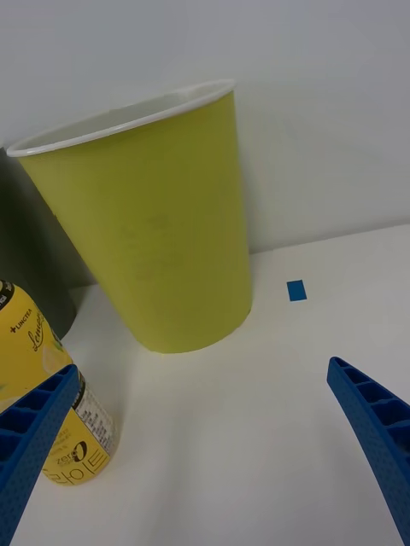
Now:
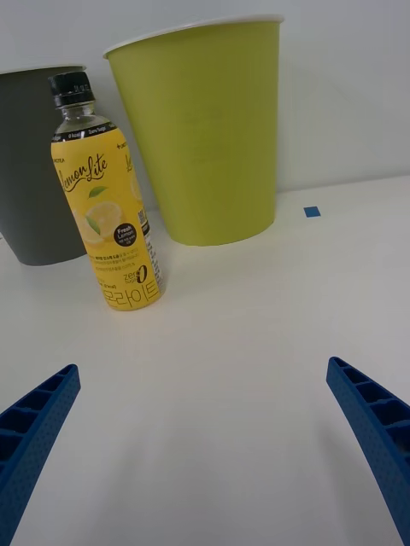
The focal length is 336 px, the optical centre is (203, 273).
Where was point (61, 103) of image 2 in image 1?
out of view
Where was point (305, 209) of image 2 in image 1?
[288, 285]
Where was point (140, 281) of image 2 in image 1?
[79, 459]
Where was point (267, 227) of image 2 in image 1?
[244, 319]
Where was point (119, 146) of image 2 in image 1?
[14, 328]
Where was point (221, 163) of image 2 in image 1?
[176, 272]
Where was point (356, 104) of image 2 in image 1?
[341, 151]
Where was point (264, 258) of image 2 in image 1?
[239, 382]
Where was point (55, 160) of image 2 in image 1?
out of view
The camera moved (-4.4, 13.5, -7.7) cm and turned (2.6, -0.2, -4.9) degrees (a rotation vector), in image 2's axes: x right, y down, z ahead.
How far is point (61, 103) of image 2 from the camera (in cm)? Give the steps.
Same point in image 1: out of view, so can't triangulate
Depth by eye ~ 25.6 cm
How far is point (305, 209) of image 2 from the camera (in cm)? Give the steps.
Same point in image 1: (288, 285)
Lens distortion: small
With the camera's turn undone = (288, 285) rotated by (-2.6, 0.2, 4.9) degrees = (288, 308)
Parallax in y = 308 - 209 = 99 px
Pixels from centre = 308 - 273 = 35 px
Depth = (focal length * move down - pixels from centre * move ahead) / parallax = (336 * 13.5 - 35 * (-7.7)) / 99 = (4536 - (-269.5)) / 99 = 4805.5 / 99 = 48.5 cm
